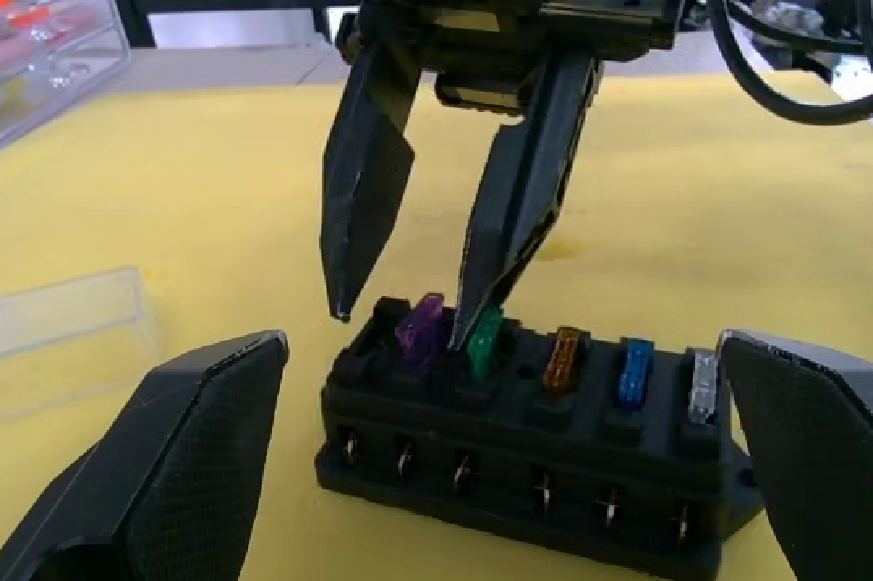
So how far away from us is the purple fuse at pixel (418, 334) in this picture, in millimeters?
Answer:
159
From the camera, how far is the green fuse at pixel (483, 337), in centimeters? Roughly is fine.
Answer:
16
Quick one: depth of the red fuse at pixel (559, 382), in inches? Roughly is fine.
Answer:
6
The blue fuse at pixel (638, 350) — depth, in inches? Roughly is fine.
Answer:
6
